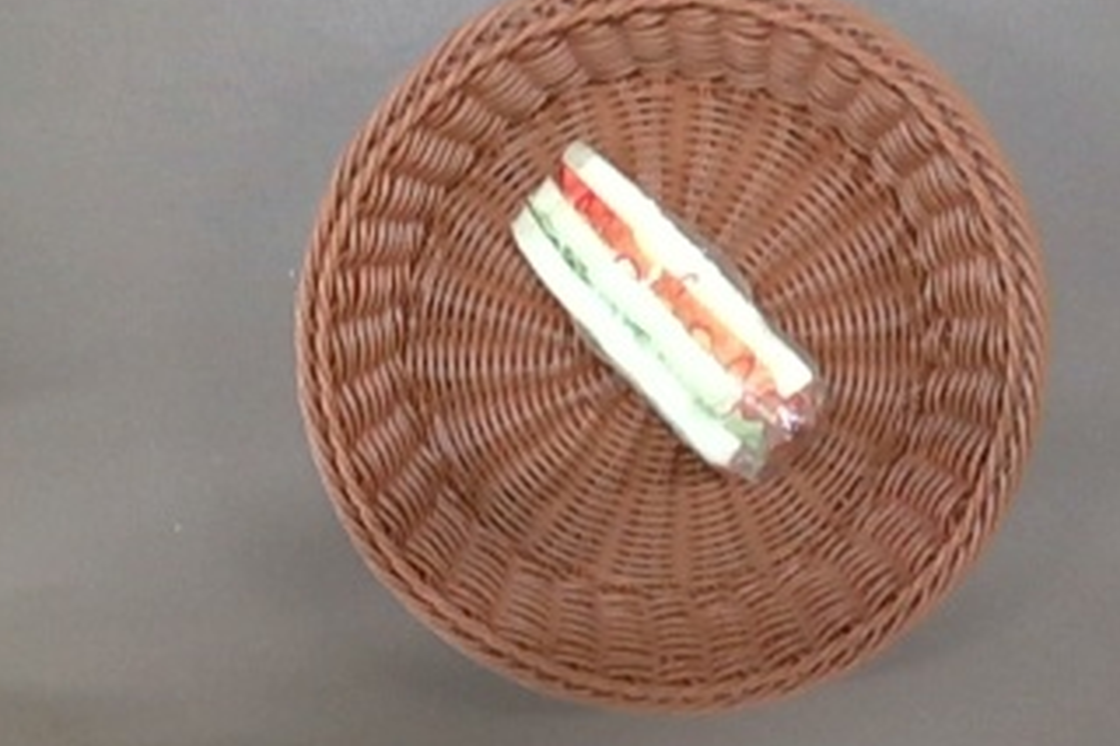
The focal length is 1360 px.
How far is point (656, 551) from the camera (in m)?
0.59
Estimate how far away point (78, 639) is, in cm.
61.6
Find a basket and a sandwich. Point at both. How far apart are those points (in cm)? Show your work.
Basket: pixel (428, 516), depth ≈ 57.4 cm
Sandwich: pixel (663, 313), depth ≈ 48.8 cm
Gap in the image plane ≈ 12.2 cm
Depth gap = 57.4 - 48.8 = 8.6 cm
Straight-line distance = √(gap in the image plane² + depth gap²) = √(12.2² + 8.6²) = 14.9 cm
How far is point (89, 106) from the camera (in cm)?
56.2
